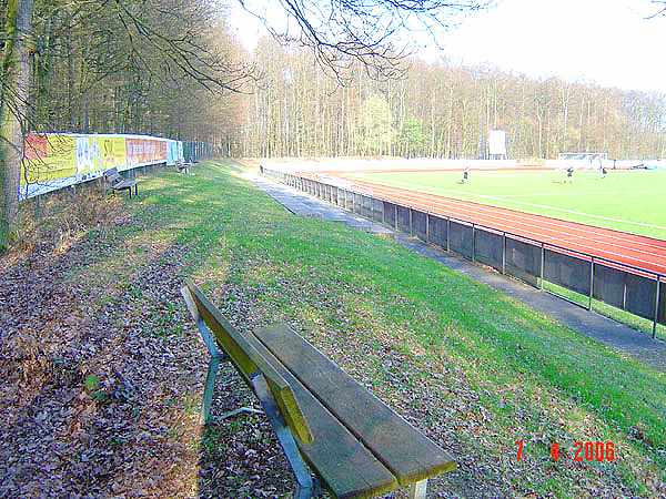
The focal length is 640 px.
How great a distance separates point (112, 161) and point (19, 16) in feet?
36.7

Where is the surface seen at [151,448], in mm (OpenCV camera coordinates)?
(-1280, 1405, 4512)

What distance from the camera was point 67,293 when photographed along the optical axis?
7941 mm

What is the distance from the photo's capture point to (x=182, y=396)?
5.34m

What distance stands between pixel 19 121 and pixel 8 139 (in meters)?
0.39

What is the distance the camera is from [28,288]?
330 inches

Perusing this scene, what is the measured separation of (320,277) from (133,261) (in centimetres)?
294

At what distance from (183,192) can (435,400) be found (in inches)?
736

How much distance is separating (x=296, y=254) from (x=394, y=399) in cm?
638

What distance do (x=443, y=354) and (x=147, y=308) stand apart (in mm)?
3567

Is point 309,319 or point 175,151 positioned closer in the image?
point 309,319

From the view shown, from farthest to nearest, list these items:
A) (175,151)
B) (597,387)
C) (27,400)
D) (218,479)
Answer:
(175,151) > (597,387) > (27,400) > (218,479)

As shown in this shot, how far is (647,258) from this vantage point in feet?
73.6

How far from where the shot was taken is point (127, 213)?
15305 mm

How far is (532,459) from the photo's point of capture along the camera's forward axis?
5.52m

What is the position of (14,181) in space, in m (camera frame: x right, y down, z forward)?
(-5.34, -1.15, 10.73)

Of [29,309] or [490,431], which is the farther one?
[29,309]

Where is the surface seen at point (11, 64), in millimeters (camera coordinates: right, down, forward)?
(-5101, -2934, 10156)

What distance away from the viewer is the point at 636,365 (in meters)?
10.2

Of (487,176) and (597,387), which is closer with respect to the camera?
(597,387)

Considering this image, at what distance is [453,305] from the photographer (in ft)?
36.0

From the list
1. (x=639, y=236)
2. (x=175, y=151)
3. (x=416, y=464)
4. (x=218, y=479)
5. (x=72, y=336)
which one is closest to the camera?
(x=416, y=464)

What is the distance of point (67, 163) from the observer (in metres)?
15.0
